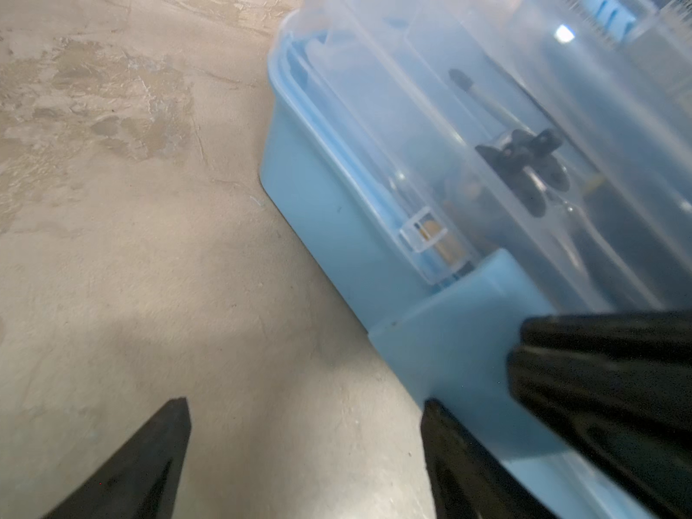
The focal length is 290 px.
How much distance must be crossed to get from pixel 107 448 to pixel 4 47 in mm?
203

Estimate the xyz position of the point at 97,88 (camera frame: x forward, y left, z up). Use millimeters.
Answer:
(144, 143, 92)

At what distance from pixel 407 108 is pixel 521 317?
65 millimetres

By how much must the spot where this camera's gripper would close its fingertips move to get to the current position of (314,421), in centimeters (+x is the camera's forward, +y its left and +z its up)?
(4.3, 0.1, -2.3)

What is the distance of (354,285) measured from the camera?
0.15 m

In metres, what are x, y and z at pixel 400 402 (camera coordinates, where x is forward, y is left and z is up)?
(0.160, -0.027, -0.070)

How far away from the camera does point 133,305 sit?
0.12 metres

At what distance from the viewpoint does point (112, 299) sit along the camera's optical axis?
0.379 feet

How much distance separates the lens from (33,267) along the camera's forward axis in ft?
0.35

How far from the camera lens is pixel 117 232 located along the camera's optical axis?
0.12m

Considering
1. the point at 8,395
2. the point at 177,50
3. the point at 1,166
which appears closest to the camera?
the point at 8,395

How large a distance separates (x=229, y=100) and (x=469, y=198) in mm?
165

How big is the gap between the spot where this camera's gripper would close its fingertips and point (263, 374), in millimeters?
47

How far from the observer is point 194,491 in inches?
4.25

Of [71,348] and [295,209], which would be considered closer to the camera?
[71,348]

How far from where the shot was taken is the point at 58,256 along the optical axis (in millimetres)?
111

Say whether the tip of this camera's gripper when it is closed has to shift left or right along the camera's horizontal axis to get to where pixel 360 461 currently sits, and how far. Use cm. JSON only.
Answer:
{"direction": "right", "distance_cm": 2.1}

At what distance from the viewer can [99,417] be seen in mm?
101

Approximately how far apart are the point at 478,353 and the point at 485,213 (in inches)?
1.54

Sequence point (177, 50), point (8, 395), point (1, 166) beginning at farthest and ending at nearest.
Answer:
point (177, 50) → point (1, 166) → point (8, 395)

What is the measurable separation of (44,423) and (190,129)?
0.488 ft

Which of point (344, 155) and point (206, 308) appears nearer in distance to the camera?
point (344, 155)

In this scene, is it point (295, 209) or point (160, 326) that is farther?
point (295, 209)

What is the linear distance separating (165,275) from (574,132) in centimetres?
15.9

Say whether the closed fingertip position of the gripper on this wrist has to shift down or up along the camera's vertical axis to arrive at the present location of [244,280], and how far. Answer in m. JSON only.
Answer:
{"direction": "up", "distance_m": 0.038}

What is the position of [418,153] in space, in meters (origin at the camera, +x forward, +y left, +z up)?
(0.099, -0.023, 0.033)

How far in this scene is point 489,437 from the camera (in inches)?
3.61
